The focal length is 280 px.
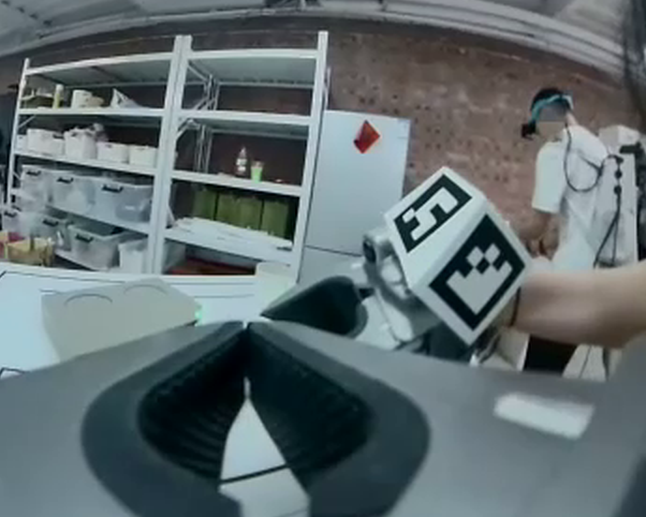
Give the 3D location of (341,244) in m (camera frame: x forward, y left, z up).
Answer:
(1.776, -0.114, 0.083)

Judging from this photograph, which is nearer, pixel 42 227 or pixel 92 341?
pixel 92 341

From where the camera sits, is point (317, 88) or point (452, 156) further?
point (452, 156)

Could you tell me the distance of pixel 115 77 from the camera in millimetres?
1766

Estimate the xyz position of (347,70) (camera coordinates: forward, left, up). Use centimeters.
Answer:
(202.4, -27.8, 149.8)

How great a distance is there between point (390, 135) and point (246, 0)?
66.39 inches

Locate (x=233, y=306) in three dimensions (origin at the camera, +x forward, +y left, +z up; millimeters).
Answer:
(633, 198, -114)

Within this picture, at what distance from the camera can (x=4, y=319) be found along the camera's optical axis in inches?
11.50

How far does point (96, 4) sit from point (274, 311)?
13.112 feet

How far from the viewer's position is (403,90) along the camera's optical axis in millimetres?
2076

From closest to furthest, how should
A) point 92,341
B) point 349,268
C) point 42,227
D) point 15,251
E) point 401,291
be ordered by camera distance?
point 401,291 < point 349,268 < point 92,341 < point 15,251 < point 42,227

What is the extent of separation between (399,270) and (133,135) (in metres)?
2.846

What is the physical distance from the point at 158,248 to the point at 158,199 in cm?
34.7

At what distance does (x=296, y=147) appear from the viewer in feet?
7.010

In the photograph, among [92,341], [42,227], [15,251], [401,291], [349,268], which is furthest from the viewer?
[42,227]

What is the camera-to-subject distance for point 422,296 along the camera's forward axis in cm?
16.6

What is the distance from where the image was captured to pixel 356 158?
1633 millimetres

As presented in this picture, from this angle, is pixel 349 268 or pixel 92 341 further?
pixel 92 341

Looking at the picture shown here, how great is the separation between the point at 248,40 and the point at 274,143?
101.0cm

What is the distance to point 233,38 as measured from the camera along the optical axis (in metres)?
1.919

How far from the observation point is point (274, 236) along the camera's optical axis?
195.5 centimetres

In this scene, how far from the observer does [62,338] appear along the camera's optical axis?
27.9 centimetres

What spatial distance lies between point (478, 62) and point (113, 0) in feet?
12.546
